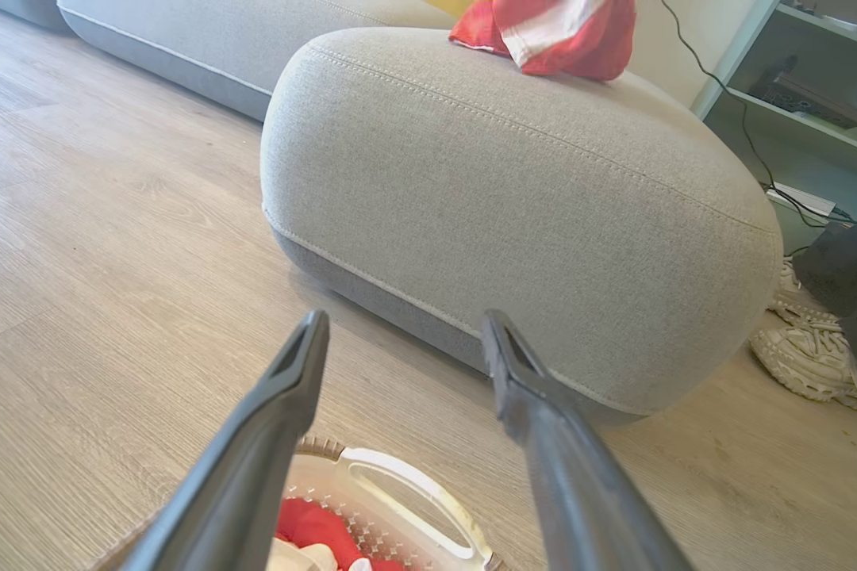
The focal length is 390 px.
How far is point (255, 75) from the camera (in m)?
0.876
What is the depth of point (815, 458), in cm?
58.4
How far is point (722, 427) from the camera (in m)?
0.585
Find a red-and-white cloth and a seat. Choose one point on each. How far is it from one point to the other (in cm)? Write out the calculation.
Red-and-white cloth: pixel (555, 32), depth ≈ 38.5 cm
Seat: pixel (508, 198), depth ≈ 35.8 cm
Offset across the image ≈ 18.2 cm
Depth offset = 38.5 - 35.8 = 2.7 cm
Straight-line distance = √(offset across the image² + depth offset²) = √(18.2² + 2.7²) = 18.4 cm
